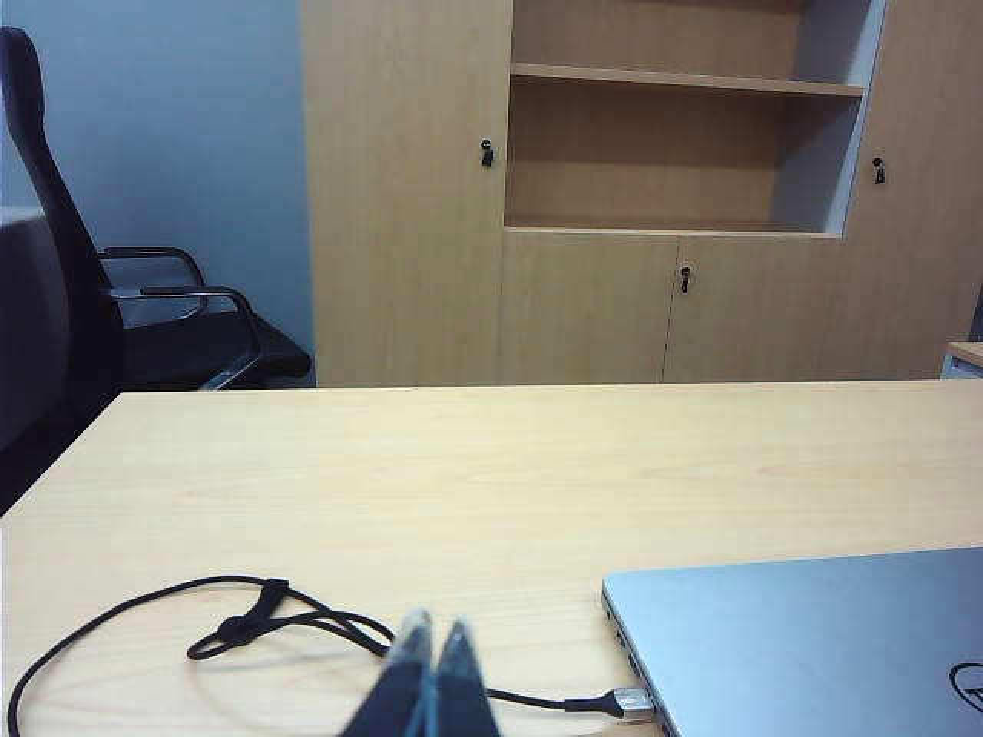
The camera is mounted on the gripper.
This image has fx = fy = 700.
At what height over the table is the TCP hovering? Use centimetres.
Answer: The drop is 19.3 centimetres.
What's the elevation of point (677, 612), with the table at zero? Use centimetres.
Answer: Its height is 2.1 centimetres.
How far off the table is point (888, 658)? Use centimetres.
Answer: It's 2.1 centimetres up.
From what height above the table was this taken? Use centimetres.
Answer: It's 25.9 centimetres up.
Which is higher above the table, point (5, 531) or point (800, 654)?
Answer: Point (800, 654) is higher.
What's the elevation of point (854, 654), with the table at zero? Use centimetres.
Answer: Its height is 2.0 centimetres.
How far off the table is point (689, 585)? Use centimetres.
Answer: It's 2.1 centimetres up.
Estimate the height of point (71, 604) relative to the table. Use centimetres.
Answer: It's 0.0 centimetres up.
